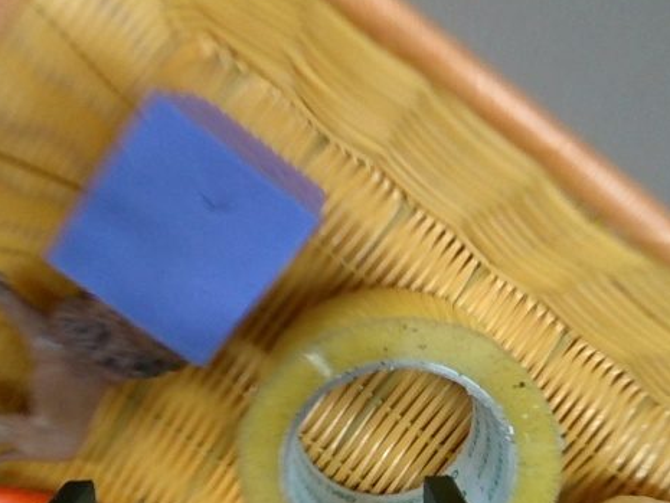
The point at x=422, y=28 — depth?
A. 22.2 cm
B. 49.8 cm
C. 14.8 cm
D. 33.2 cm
C. 14.8 cm
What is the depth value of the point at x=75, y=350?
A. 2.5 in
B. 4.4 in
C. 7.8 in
C. 7.8 in
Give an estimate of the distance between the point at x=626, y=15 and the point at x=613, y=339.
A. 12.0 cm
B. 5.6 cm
A. 12.0 cm
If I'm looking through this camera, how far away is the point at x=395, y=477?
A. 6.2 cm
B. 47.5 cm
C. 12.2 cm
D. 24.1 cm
D. 24.1 cm
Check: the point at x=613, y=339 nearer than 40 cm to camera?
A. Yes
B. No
A. Yes
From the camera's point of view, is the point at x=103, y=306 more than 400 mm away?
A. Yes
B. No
B. No
